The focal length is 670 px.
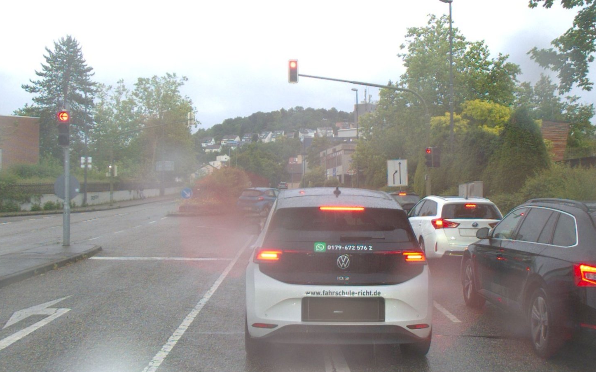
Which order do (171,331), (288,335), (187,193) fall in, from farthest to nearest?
(187,193)
(171,331)
(288,335)

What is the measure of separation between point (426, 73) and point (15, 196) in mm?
31900

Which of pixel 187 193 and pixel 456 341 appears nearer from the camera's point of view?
pixel 456 341

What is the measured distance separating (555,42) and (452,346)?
12113 millimetres

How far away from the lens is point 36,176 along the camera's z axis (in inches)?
2045

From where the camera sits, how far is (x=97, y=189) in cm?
5401

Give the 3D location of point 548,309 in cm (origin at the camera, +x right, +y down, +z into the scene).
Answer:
(242, 114, 638)

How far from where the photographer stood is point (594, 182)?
20.1 metres

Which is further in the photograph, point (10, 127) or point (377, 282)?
point (10, 127)

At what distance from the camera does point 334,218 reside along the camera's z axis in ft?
19.1

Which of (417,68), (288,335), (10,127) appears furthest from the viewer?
(10,127)

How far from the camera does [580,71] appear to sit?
15.4 meters

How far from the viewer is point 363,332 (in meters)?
5.70

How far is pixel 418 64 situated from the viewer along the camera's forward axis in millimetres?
53259

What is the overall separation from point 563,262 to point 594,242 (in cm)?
42

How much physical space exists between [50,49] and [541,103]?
5874cm

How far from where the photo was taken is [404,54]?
56767mm

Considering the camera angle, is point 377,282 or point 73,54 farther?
point 73,54

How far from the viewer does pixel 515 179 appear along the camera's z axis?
25.5m

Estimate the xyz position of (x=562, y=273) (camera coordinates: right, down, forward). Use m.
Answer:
(2.43, 0.76, 6.06)

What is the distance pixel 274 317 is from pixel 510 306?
316cm

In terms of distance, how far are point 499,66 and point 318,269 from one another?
180 ft

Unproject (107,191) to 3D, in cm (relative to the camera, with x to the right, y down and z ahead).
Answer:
(-1615, 48, 5669)
